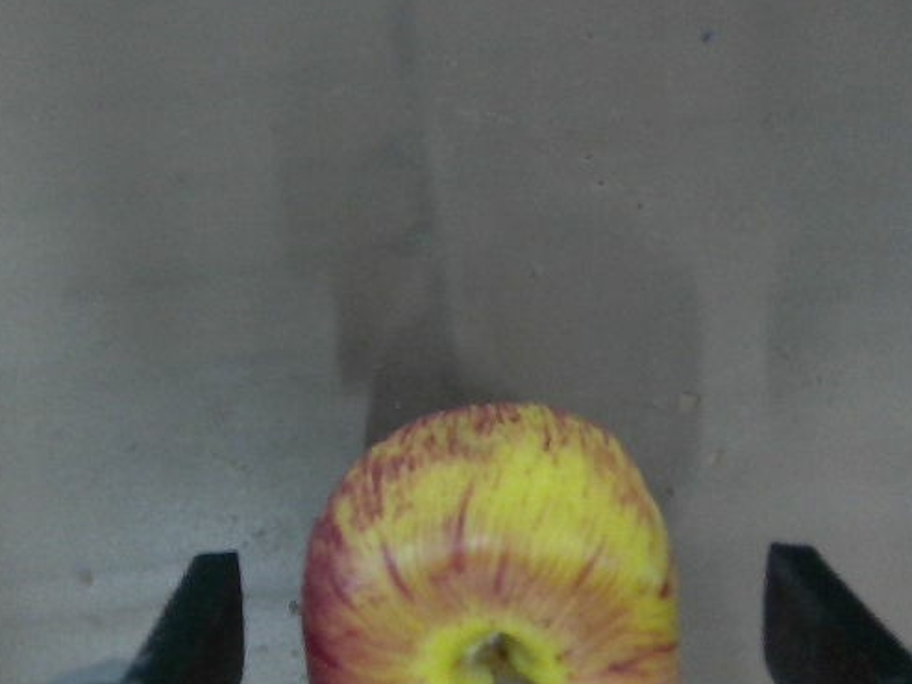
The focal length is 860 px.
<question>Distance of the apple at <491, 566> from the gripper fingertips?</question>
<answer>38 mm</answer>
